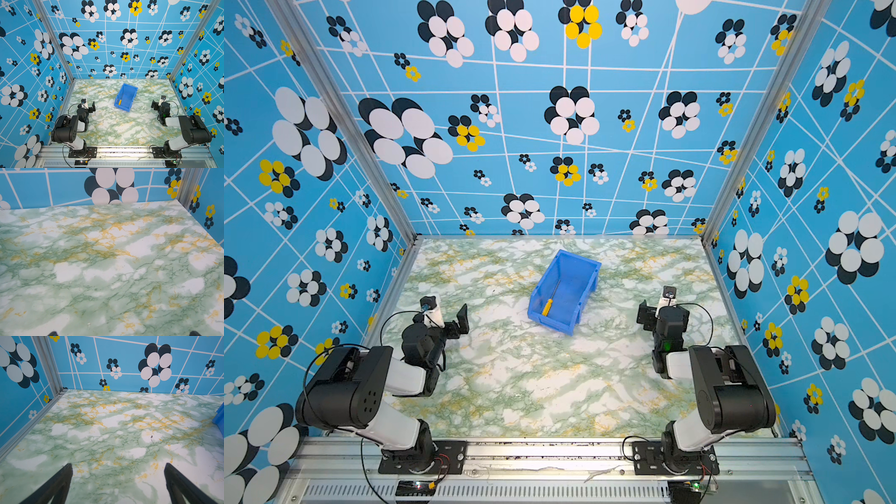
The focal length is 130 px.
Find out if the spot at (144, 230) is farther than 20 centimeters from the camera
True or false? true
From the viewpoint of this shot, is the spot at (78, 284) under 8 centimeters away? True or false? false
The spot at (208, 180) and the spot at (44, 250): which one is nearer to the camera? the spot at (44, 250)
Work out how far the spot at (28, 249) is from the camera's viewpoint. 26.6 centimeters
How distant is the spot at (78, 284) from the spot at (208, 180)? 42.3 centimeters
